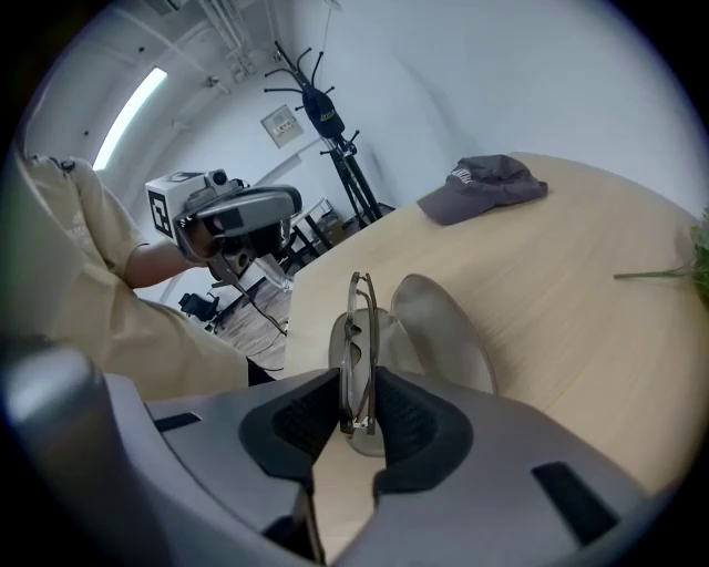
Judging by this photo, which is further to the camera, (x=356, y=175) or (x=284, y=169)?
(x=284, y=169)

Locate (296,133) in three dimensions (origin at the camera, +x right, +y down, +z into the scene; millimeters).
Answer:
(-1040, -2648, 2283)

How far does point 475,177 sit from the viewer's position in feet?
0.902

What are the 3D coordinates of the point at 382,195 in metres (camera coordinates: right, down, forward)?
(0.488, -1.585, 2.795)

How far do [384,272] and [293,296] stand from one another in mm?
271

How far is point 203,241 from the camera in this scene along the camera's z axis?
15.1 centimetres

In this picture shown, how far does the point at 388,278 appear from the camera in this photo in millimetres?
314

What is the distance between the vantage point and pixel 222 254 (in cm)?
17.3

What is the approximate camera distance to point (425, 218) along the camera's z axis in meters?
0.385

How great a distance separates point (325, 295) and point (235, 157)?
363.3 centimetres

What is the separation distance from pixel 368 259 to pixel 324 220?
8.321 feet

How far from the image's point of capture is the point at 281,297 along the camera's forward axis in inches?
99.59

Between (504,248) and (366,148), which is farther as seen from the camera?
(366,148)

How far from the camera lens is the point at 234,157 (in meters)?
2.227

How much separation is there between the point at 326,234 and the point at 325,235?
85 mm

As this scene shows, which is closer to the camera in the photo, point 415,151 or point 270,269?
point 415,151

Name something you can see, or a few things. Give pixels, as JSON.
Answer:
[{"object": "folded glasses", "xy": [358, 331]}, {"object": "glasses case", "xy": [443, 327]}]

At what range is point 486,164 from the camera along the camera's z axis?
280mm
